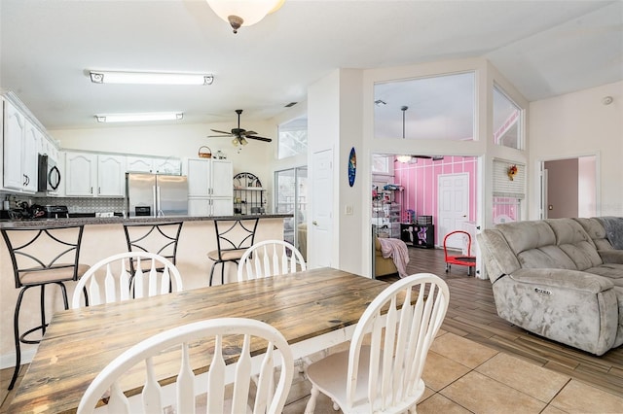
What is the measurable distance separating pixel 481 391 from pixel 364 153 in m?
3.12

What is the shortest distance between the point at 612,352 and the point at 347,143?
3404 mm

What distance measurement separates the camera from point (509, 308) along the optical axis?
2.91 metres

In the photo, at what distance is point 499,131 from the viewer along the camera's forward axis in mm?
5305

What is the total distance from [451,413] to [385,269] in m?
3.09

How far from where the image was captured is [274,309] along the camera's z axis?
1376mm

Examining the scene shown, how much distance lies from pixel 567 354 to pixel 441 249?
5578 mm

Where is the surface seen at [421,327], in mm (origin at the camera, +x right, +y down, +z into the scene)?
(432, 474, 1178)

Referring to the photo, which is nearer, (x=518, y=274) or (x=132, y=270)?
(x=132, y=270)

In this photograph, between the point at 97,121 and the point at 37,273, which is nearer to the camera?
the point at 37,273

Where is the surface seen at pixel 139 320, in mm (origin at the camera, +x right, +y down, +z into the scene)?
(-713, 471, 1240)

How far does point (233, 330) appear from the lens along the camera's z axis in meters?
0.69

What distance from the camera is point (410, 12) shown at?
9.51 feet

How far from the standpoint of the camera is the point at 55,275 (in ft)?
6.71

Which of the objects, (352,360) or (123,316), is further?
(123,316)

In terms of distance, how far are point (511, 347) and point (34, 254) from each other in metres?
3.98

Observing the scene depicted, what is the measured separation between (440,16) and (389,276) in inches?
145

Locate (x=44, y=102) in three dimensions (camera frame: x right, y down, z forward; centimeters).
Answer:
(-354, -138, 396)

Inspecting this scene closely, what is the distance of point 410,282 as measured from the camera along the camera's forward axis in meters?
1.08

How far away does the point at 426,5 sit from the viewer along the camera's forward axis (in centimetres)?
282

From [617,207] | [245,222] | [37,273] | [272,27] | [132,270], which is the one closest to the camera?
[37,273]

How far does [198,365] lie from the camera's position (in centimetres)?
89

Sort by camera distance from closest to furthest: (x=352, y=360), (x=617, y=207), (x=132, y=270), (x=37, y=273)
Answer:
(x=352, y=360), (x=37, y=273), (x=132, y=270), (x=617, y=207)
